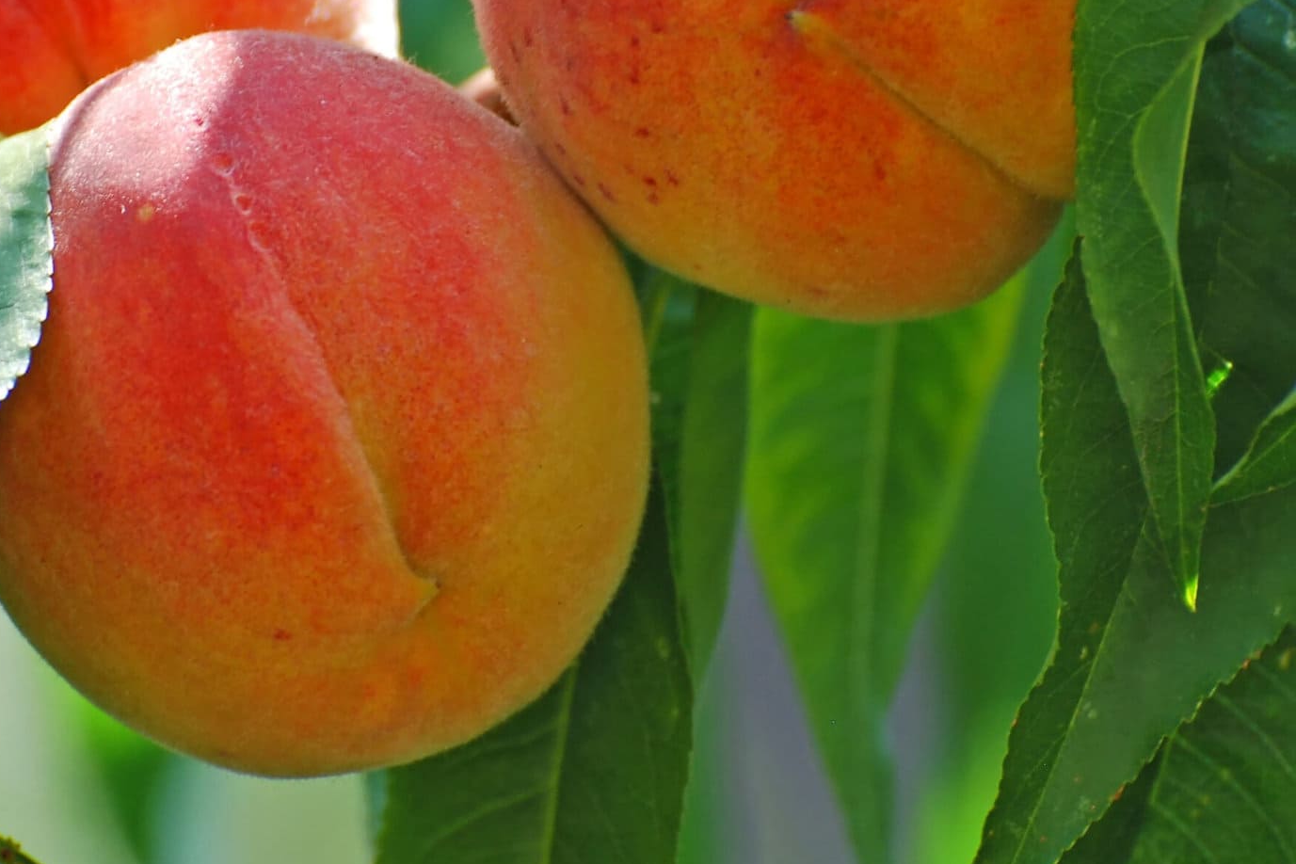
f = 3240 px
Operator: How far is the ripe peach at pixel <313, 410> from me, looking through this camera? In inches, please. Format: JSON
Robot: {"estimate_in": 12.4}
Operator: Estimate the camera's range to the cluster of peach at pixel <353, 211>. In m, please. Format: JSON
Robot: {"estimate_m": 0.323}
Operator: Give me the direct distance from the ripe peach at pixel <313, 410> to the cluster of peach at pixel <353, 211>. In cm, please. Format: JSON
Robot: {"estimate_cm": 2.1}
